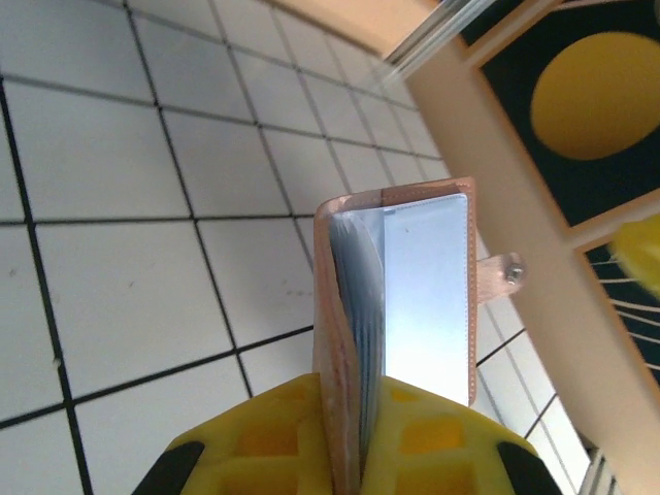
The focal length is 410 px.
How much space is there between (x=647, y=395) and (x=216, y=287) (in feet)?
2.070

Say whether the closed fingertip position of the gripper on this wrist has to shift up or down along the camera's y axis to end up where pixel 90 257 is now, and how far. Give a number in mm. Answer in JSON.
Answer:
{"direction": "up", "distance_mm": 30}

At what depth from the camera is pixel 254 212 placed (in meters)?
0.340

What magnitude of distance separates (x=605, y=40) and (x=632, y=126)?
5.16 inches

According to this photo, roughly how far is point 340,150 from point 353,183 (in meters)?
0.045

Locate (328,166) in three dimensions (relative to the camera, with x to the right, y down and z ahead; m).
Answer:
(0.000, -0.091, 0.446)

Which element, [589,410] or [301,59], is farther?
[589,410]

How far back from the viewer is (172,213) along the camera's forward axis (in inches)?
11.28

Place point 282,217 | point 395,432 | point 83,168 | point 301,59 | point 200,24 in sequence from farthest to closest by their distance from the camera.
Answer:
point 301,59, point 200,24, point 282,217, point 83,168, point 395,432

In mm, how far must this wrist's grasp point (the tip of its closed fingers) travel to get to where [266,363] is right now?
202

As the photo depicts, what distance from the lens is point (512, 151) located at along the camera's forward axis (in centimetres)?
66.8

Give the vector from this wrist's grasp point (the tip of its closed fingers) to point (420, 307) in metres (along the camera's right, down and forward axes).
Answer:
(0.034, -0.012, 0.064)

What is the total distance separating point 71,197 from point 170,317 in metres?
0.093

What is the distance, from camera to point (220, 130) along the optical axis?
35.5 cm

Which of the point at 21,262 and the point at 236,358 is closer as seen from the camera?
the point at 21,262

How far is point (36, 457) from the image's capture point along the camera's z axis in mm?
183

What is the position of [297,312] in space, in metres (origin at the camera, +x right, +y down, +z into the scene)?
(-0.024, 0.050, 0.325)

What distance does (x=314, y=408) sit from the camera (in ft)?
0.243

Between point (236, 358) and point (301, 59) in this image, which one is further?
point (301, 59)

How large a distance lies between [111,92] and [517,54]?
2.036 feet

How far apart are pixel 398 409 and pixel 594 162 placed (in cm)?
66.6

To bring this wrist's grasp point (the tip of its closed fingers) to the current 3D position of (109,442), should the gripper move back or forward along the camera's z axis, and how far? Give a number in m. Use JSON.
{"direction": "forward", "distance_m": 0.110}

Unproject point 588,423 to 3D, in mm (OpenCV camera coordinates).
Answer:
(398, 265, 617)

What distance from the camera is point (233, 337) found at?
0.277 m

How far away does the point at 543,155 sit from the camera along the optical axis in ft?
2.096

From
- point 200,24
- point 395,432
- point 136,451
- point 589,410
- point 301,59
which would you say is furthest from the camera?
point 589,410

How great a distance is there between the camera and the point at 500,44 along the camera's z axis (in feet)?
2.196
